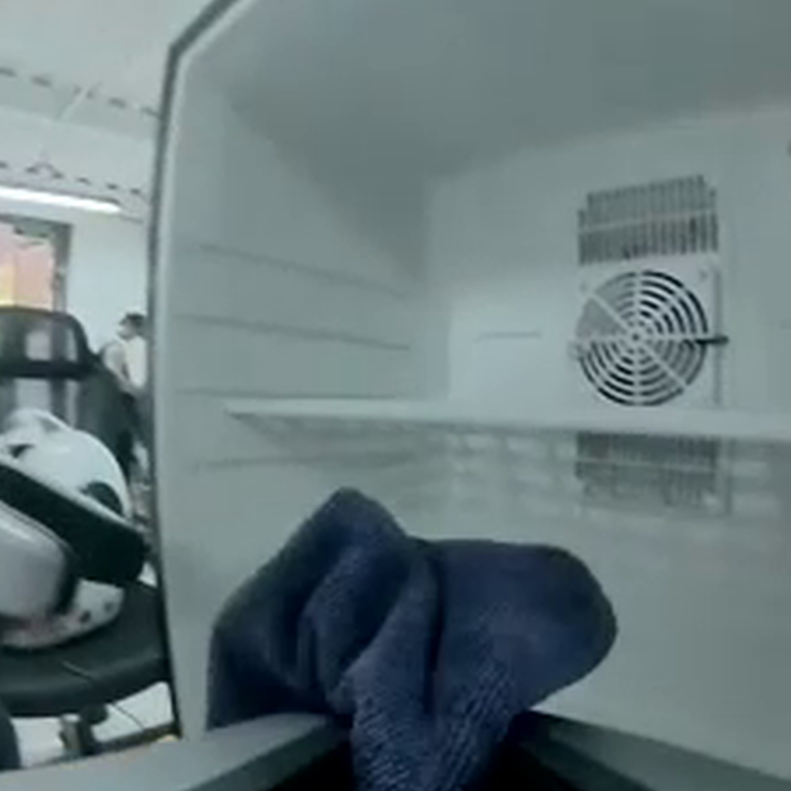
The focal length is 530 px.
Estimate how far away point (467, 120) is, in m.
0.309
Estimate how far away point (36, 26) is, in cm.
187.3
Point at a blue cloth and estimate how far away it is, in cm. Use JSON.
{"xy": [372, 628], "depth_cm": 10.0}
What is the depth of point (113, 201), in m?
3.622
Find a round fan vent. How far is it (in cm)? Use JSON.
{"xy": [645, 341], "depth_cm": 29.3}
